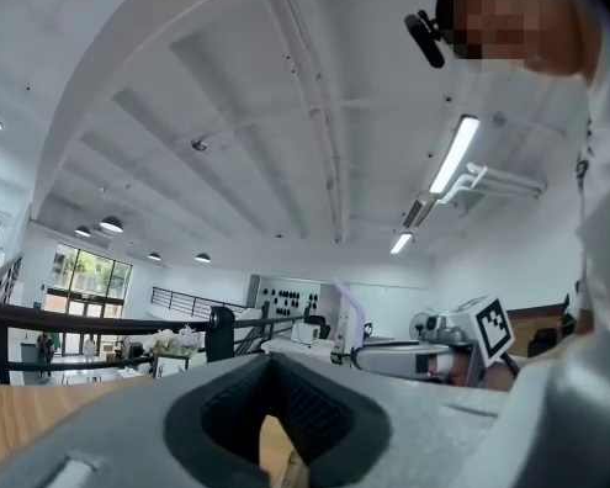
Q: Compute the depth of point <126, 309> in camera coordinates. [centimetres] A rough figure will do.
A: Approximately 486 cm.
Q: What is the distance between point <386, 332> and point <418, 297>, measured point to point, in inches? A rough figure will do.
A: Around 55 in.
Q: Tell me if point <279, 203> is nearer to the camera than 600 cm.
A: Yep
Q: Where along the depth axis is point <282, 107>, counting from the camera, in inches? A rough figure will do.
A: Roughly 89 in from the viewpoint.
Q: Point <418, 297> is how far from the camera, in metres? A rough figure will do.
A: It's 5.20 m away.
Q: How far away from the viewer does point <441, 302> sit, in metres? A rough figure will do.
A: 4.73 m, roughly.
